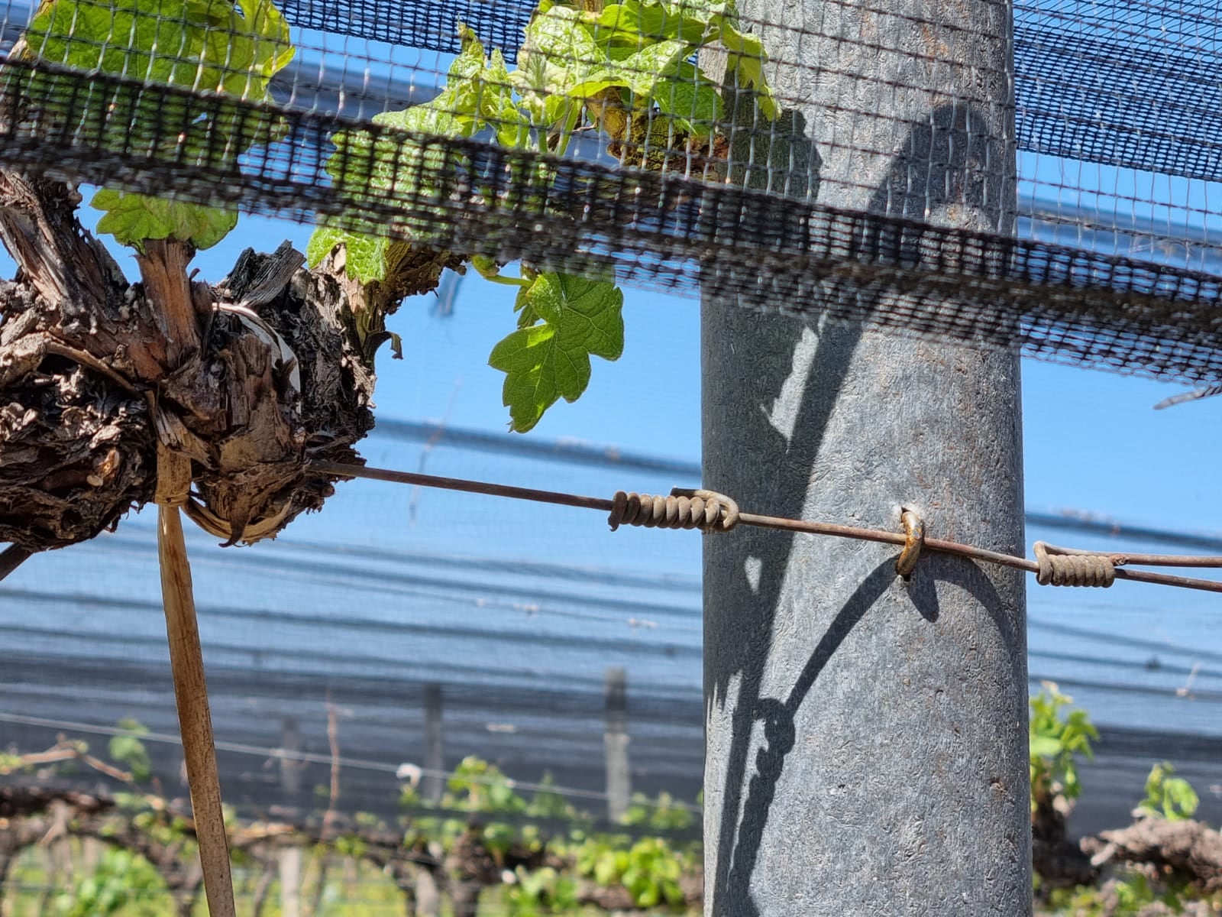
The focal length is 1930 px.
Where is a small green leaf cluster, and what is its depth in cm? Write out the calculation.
Position in the image: (1057, 746)
Edges: (1050, 804), (1056, 686)
Apparent span = sqrt((1056 - 1050)**2 + (804 - 686)**2) = 118 px
Real span ~ 16.0 cm
Depth = focal length * real span / apparent span = 1930 * 16.0 / 118 = 261.7 cm
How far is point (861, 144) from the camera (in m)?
1.23
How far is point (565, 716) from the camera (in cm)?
262.3
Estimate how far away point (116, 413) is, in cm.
112.2
